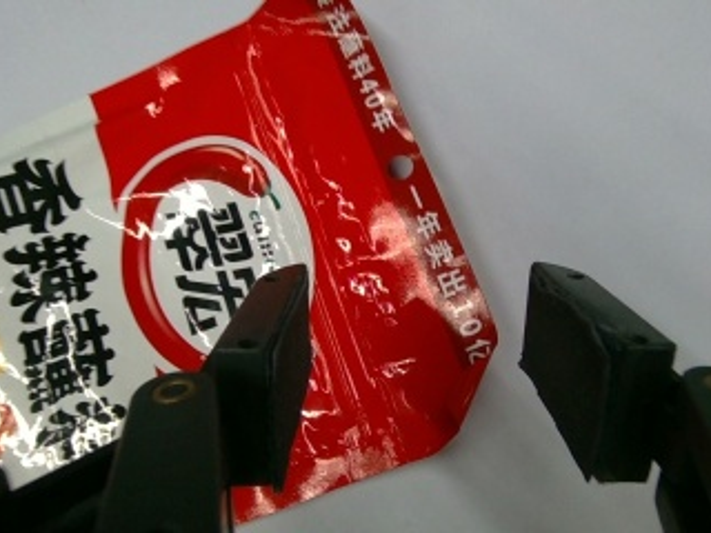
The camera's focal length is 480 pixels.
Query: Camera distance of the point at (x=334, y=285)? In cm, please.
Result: 14.7
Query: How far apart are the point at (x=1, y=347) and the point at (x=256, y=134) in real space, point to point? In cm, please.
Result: 10.5
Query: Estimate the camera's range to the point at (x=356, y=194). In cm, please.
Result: 14.9
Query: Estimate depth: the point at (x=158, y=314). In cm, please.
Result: 15.8
